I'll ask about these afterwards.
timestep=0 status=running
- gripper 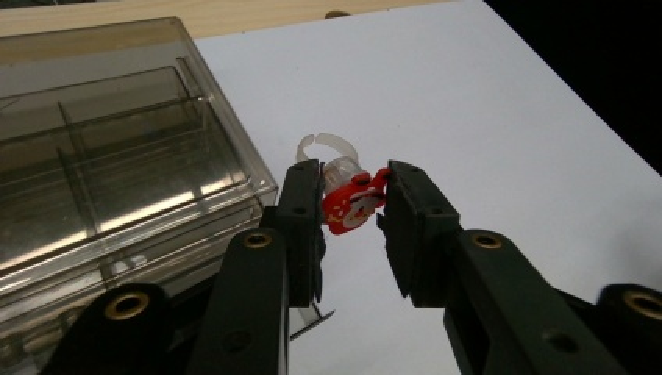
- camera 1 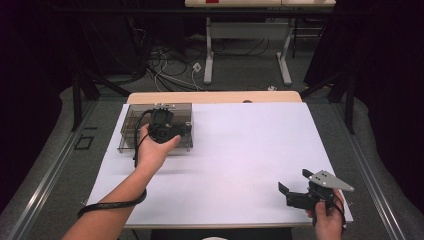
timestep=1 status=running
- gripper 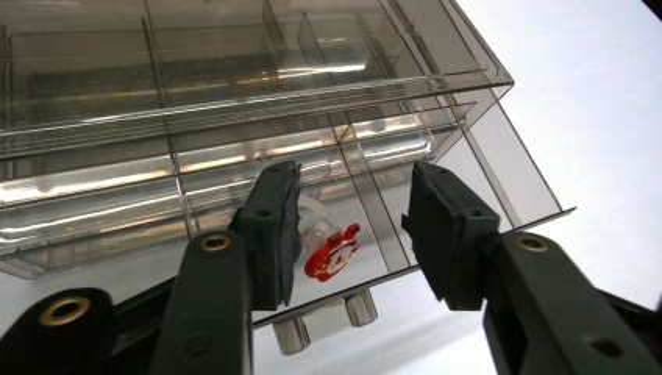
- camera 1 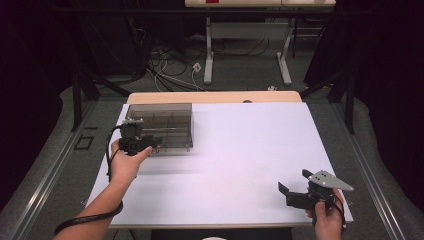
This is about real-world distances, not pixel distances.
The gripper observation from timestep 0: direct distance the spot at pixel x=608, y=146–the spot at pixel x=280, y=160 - 16.6 in
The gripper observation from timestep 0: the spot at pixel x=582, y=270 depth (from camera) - 12.5 in
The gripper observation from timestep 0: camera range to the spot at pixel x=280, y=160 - 11.3 in
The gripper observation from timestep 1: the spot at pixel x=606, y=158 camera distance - 12.3 in
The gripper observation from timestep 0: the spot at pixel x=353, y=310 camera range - 9.5 in
